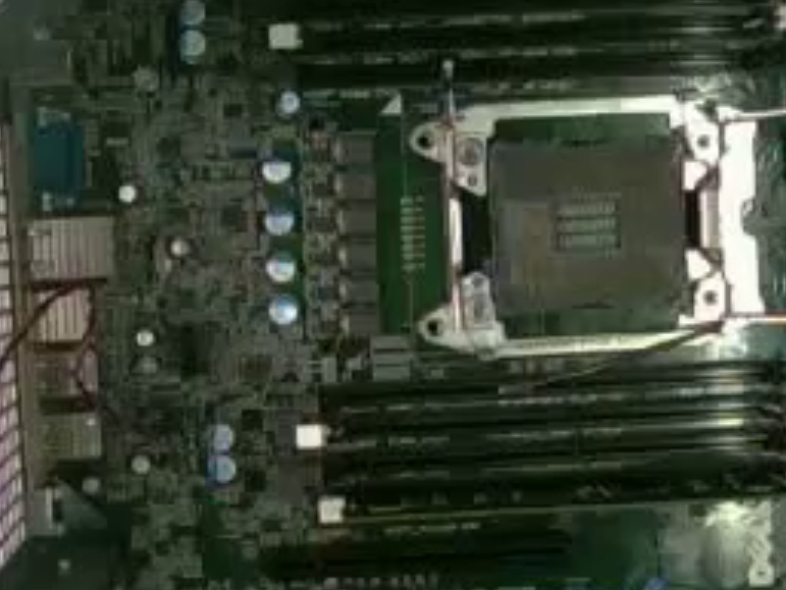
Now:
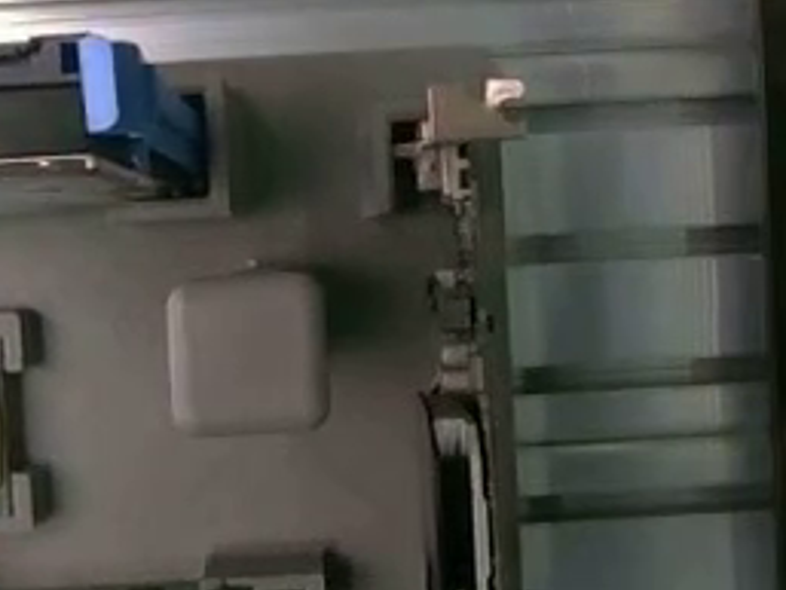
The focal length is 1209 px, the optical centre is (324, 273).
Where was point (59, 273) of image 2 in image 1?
out of view
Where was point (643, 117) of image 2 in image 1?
out of view
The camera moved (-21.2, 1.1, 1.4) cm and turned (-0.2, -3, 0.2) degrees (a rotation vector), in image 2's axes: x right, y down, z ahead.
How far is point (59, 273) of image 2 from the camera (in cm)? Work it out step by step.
Same point in image 1: out of view, so can't triangulate
Depth ~ 36.0 cm
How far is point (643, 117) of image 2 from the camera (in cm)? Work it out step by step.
Same point in image 1: out of view, so can't triangulate
Depth ~ 36.5 cm
